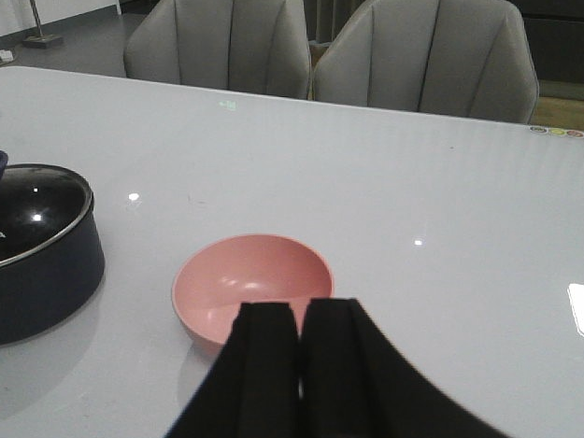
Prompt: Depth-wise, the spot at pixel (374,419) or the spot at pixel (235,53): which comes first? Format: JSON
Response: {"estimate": "spot at pixel (374,419)"}

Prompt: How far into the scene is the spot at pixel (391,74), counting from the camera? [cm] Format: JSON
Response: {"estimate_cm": 108.5}

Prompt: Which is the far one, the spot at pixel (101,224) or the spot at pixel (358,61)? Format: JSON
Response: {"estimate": "spot at pixel (358,61)"}

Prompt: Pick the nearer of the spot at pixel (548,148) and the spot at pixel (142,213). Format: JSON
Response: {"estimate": "spot at pixel (142,213)"}

